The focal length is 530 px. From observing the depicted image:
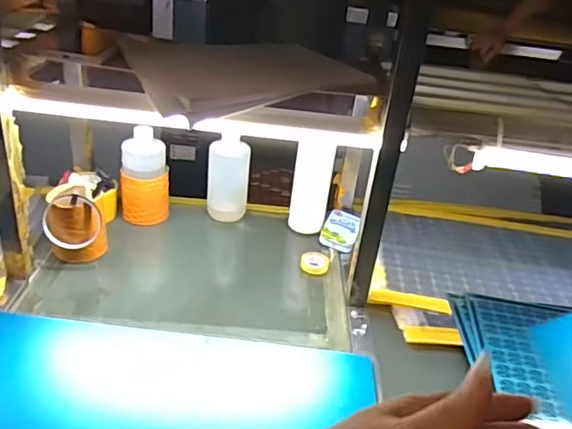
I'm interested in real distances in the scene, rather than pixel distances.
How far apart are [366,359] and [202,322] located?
23.5cm

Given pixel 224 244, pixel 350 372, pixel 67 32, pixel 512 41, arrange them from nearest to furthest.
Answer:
1. pixel 350 372
2. pixel 67 32
3. pixel 224 244
4. pixel 512 41

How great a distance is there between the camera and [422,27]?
615mm

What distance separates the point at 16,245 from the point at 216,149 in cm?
35.1

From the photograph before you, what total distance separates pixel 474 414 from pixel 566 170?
0.528 metres

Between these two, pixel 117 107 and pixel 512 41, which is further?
pixel 512 41

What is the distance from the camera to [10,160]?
2.253ft

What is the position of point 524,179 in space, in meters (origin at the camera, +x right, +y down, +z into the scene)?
(0.787, -0.115, 1.752)

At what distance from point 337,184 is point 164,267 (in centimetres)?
35.5

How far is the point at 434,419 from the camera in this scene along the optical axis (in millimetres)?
262

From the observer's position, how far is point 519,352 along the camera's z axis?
2.428 ft

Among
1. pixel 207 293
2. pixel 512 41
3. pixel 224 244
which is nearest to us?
pixel 207 293

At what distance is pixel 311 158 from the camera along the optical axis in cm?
91.7

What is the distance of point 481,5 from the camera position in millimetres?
1579

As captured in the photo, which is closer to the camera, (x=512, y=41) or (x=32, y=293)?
(x=32, y=293)

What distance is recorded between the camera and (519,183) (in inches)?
69.82

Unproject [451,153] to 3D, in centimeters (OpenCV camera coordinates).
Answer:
(21.6, -7.9, 69.4)

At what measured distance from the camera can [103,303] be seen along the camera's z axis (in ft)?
2.518

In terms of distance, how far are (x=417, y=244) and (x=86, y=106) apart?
0.612m

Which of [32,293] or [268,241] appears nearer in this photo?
[32,293]

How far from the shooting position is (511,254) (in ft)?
3.272

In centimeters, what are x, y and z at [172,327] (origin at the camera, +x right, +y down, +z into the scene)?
(-15.8, 15.7, 73.9)

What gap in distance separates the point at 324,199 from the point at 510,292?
344 mm
